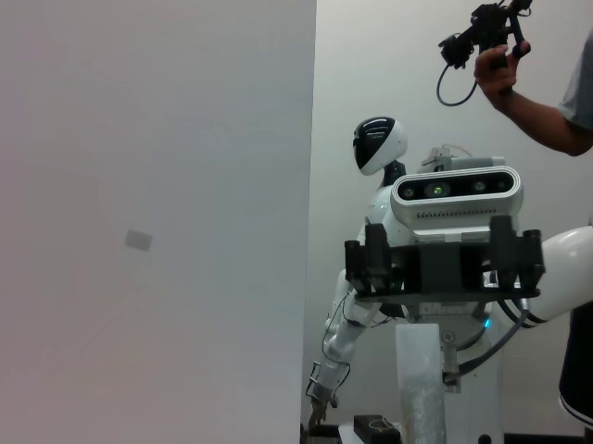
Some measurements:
Weighing the flat white wall panel at (149, 223) against the surface at (325, 192) for camera distance, the nearer is the flat white wall panel at (149, 223).
The segment joining the surface at (142, 368) and the flat white wall panel at (149, 223) has a length of 0.176 meters.
Looking through the camera, the surface at (165, 113) is about 0.685 meters away.
The range from the camera to the surface at (142, 368) is 0.684 meters.
Looking at the surface at (387, 128) and the surface at (129, 276), the one further back is the surface at (387, 128).
The z-distance from the camera to the surface at (82, 370) is 0.685 meters.
The z-distance from the camera to the surface at (167, 93) is 0.685 meters.
